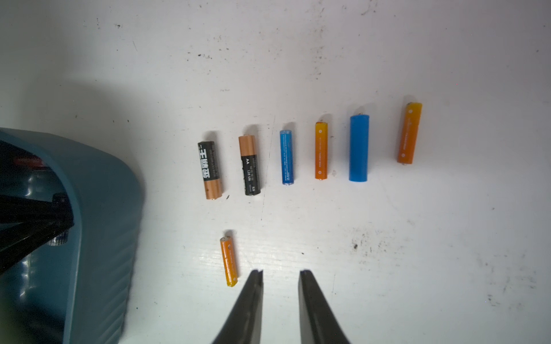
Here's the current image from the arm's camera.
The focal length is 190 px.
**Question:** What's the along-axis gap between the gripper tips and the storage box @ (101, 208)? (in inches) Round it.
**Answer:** about 2 in

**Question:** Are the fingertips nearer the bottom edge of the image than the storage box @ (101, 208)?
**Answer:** yep

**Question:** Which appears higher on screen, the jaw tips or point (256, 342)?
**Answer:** the jaw tips

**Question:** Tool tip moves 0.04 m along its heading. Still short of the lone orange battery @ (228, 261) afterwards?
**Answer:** yep

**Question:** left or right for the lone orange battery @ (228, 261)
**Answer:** left

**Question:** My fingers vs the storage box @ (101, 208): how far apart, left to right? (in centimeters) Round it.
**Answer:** left 13 cm

